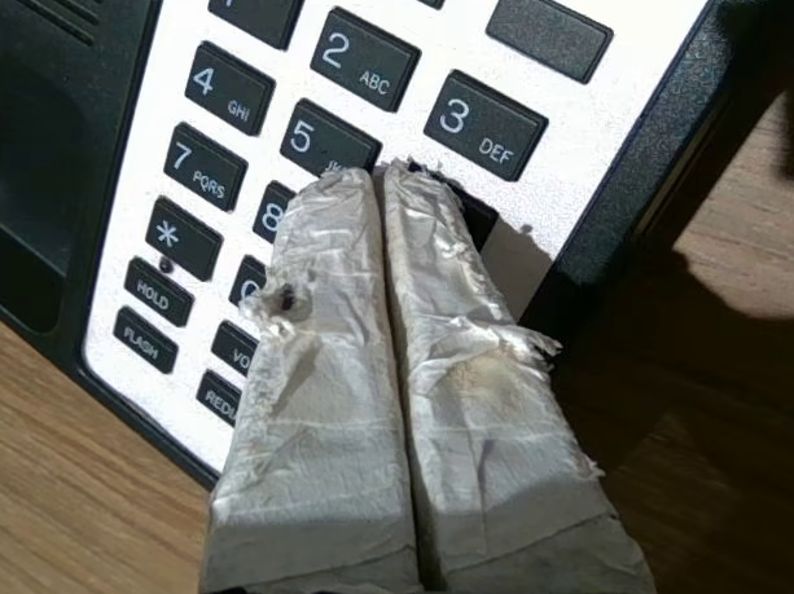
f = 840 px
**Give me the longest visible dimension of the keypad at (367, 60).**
15 millimeters

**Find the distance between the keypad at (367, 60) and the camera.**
121 millimeters

